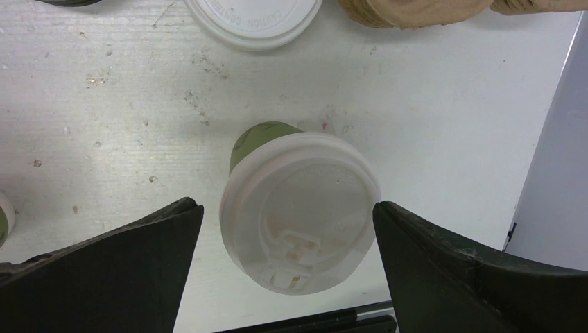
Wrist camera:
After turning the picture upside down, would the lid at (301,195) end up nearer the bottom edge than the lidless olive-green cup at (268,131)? no
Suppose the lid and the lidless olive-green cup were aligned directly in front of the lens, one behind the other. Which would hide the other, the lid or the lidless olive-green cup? the lid
